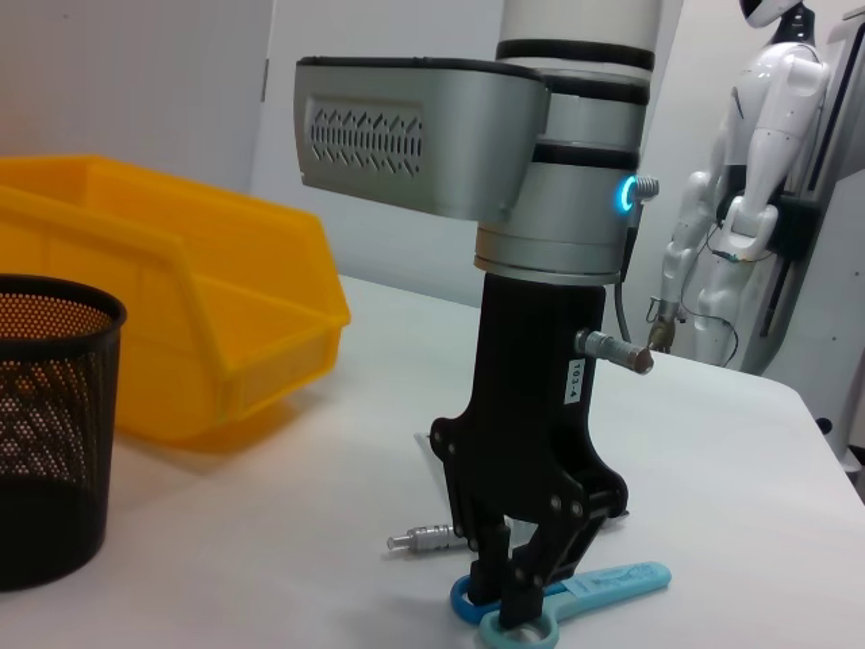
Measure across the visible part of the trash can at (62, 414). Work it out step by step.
Actual size ~ 12.4 cm
Opposite edges: (62, 280), (62, 575)
Size in the image = 575 - 280 = 295 px
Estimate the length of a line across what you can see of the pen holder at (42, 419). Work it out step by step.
Actual size ~ 12.4 cm
Opposite edges: (63, 281), (63, 576)
Size in the image = 576 - 281 = 295 px
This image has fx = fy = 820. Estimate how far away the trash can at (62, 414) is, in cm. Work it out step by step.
Distance from the camera = focal length * actual size / size in the image = 820 * 12.4 / 295 = 34.5 cm
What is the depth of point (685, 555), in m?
0.446
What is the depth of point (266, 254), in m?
0.535
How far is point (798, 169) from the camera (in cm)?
187.6
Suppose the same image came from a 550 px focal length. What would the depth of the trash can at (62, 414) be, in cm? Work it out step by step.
Distance from the camera = focal length * actual size / size in the image = 550 * 12.4 / 295 = 23.1 cm
